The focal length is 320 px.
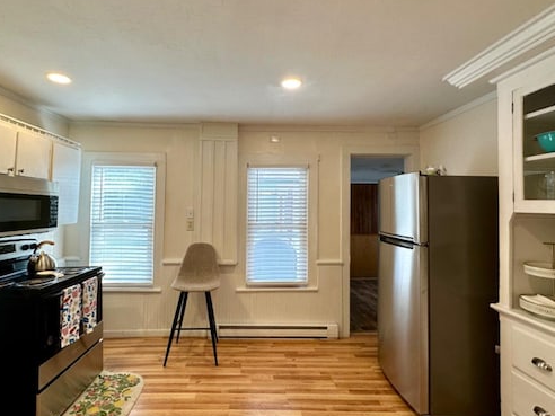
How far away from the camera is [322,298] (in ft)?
12.1

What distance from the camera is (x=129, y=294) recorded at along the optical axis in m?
3.44

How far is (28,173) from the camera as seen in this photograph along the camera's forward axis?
2.23 metres

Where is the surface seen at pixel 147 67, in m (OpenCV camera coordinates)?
(-0.87, -0.94, 2.07)

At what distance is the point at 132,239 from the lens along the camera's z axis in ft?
11.3

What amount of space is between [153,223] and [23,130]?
1.54m

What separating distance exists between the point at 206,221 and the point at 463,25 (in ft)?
8.95

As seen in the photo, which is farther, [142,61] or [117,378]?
[117,378]

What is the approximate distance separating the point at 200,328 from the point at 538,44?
3.50m

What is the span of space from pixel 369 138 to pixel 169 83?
7.64 ft

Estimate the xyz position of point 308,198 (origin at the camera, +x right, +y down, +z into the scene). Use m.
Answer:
(0.34, -0.11, 3.68)

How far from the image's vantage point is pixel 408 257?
7.97 ft

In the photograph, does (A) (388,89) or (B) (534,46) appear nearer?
(B) (534,46)

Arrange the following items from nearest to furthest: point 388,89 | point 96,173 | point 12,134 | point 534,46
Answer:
point 534,46, point 12,134, point 388,89, point 96,173

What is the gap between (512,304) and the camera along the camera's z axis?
2.07 metres

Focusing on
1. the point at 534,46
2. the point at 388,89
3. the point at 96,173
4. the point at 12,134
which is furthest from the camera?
the point at 96,173

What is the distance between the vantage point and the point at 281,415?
230 cm

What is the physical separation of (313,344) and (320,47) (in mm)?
2900

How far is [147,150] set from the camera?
346 cm

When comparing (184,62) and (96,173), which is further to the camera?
(96,173)

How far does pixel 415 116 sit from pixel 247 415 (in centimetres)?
305

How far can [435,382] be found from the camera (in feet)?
7.58

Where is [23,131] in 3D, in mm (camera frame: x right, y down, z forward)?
(-1819, -548, 2167)
